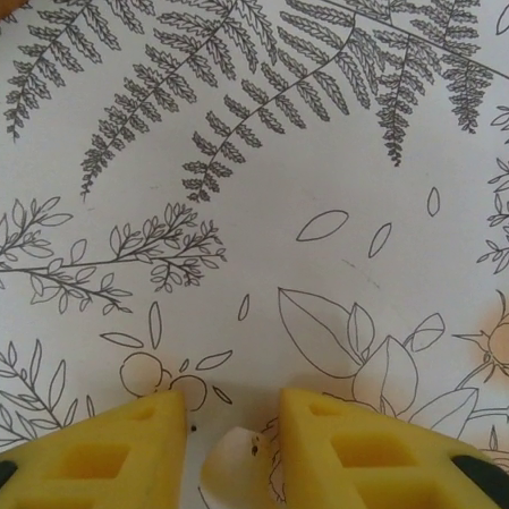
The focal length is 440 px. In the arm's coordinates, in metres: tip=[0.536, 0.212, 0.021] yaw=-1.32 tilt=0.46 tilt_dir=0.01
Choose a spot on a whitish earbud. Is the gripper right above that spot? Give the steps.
Whitish earbud: pixel (236, 475)
Spot straight below the gripper: (230, 406)
Error right in the image ≈ 0.000 m
Error up in the image ≈ -0.015 m
Image right, in the arm's axes = (cos(yaw), sin(yaw)) = (cos(-1.32), sin(-1.32)) = (0.248, -0.969)
Image up, in the arm's axes = (-sin(yaw), cos(yaw)) = (0.969, 0.248)
Move = error right · image right + error up · image up = 0.000 · (0.248, -0.969) + (-0.015) · (0.969, 0.248) = (-0.015, -0.004) m
Goal = tip + move = (0.536, 0.212) + (-0.015, -0.004) = (0.521, 0.208) m
Distance to move = √((-0.015)² + (-0.004)²) = 0.016 m
Lined up (within 0.02 m)? 0.016 < 0.02, so yes
